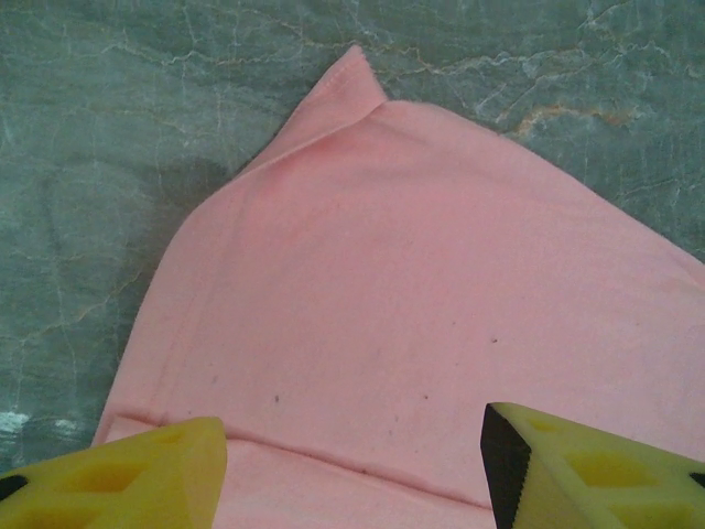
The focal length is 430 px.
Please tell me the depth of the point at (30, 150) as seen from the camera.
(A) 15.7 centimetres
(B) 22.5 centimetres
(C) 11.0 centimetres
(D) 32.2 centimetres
A
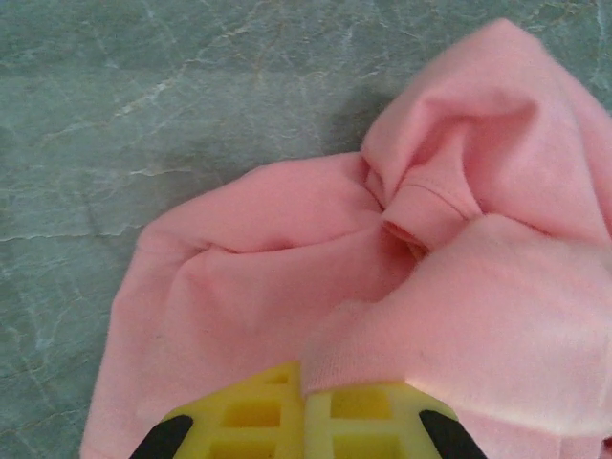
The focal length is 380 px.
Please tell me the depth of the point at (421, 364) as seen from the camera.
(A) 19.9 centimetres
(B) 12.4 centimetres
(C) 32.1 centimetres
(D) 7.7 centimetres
D
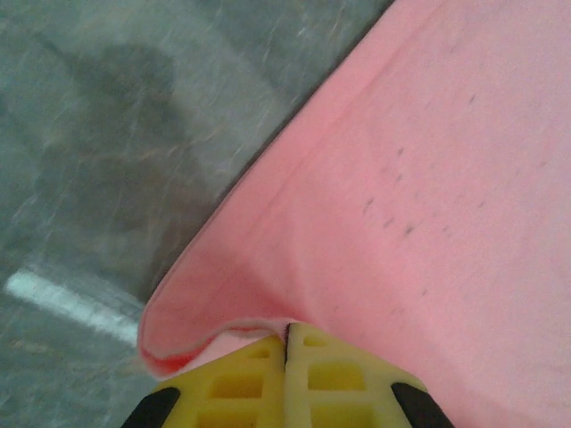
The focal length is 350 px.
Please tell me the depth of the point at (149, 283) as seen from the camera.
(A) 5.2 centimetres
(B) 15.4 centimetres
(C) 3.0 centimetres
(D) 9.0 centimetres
B
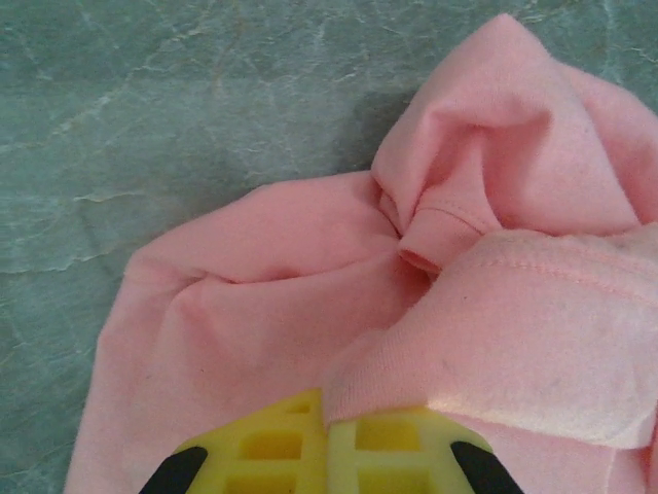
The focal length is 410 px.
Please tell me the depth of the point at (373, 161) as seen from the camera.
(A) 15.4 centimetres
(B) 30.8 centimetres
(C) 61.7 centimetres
A
